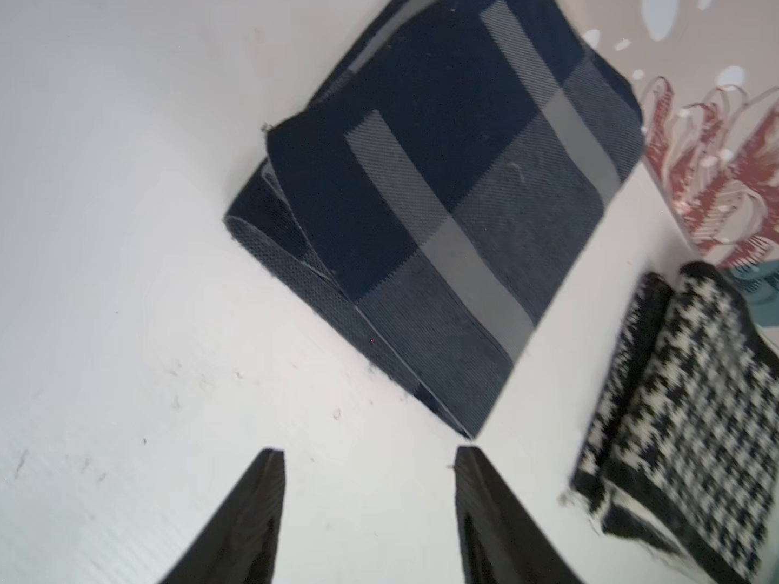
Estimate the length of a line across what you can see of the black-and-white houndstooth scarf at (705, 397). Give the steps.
Physical size ≈ 20.7 cm
Edges: (655, 552), (739, 295)
Apparent size = √((739 - 655)² + (552 - 295)²) = 270 px
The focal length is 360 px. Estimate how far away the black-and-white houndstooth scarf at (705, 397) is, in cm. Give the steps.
Distance = focal length × physical size / apparent size = 360 × 20.7 / 270 = 27.6 cm
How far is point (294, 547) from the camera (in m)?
0.211
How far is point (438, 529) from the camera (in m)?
0.245
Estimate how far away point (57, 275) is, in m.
0.180
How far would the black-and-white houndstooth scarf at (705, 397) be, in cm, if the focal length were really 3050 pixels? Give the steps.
Distance = focal length × physical size / apparent size = 3050 × 20.7 / 270 = 233.8 cm
